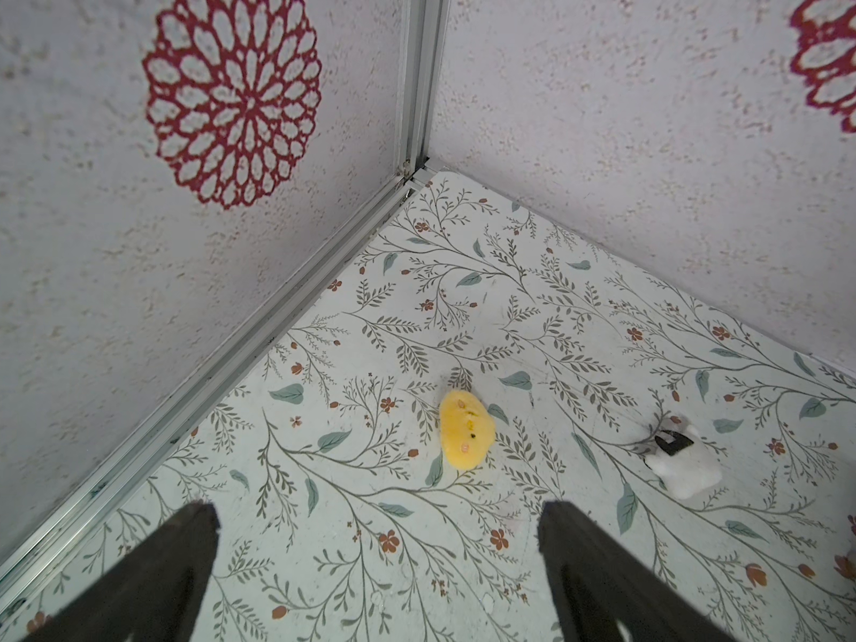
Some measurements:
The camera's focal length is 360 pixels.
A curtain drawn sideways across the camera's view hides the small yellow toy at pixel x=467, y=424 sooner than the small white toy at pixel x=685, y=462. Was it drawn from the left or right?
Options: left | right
left
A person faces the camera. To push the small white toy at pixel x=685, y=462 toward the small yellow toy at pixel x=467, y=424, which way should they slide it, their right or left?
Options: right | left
right
